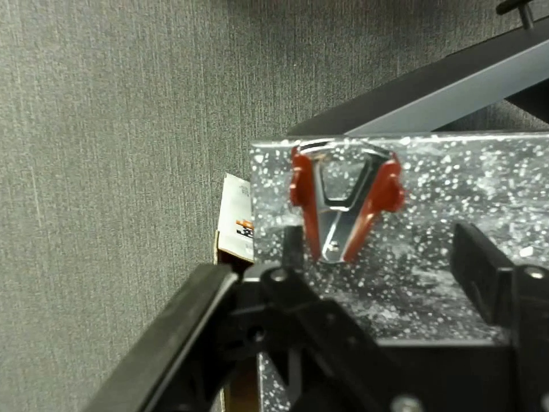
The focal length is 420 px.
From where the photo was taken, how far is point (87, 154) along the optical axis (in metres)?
1.058

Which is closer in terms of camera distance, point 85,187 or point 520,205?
point 520,205

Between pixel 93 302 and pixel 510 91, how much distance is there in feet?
3.730

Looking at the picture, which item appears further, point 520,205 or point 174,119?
point 174,119

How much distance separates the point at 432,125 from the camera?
22.5 centimetres

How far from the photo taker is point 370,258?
0.656ft

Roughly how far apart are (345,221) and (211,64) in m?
0.899

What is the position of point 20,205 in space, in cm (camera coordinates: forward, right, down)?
(109.1, -62.1, -0.1)

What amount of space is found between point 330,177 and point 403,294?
0.069 metres

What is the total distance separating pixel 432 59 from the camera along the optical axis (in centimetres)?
96.6

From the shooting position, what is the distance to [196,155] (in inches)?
41.08

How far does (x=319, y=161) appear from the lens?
0.191m

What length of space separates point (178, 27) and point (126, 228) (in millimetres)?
501

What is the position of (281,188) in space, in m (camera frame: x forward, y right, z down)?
(0.195, 0.004, -0.008)

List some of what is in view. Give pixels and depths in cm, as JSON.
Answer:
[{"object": "counter", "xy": [537, 194], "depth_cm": 18.9}]

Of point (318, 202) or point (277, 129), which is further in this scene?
point (277, 129)

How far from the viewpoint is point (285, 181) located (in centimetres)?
19.4

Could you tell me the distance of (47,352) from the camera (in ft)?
3.835
